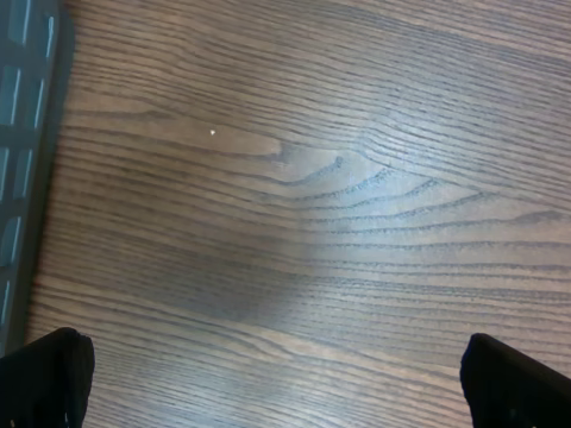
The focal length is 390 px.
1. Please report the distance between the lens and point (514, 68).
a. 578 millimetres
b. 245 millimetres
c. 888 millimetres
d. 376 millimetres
b. 245 millimetres
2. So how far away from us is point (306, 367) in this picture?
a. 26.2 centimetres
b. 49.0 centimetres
a. 26.2 centimetres
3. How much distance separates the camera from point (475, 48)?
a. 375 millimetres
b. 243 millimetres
b. 243 millimetres
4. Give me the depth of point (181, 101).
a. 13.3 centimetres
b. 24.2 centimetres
b. 24.2 centimetres
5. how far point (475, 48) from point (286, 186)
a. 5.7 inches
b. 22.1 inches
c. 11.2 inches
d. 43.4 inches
a. 5.7 inches
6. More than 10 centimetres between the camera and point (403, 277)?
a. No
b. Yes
b. Yes
